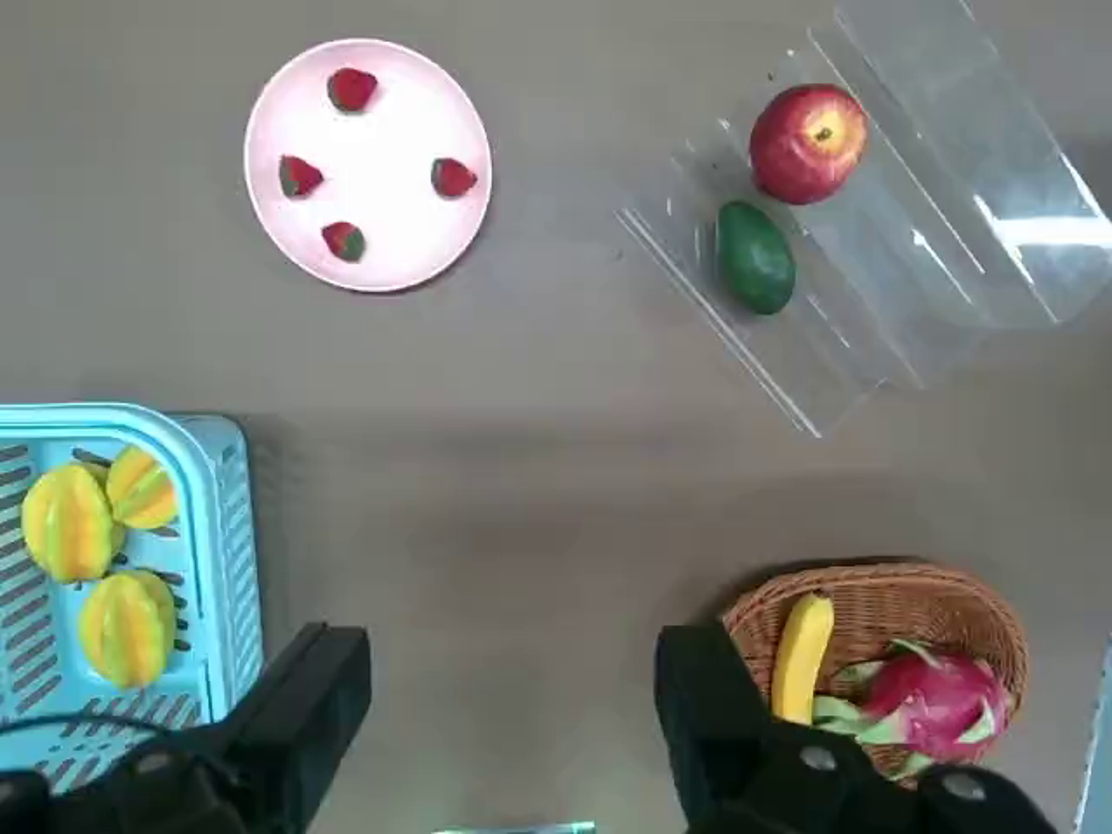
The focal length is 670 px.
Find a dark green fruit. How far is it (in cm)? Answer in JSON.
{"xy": [754, 259], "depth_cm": 54.0}
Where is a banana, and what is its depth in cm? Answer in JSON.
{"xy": [800, 652], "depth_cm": 64.1}
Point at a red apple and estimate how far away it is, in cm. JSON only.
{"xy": [807, 143], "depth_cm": 44.9}
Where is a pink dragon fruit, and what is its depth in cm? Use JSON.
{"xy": [930, 695], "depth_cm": 62.4}
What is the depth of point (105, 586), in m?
0.559
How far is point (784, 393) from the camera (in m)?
0.649
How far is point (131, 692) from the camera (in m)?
0.611
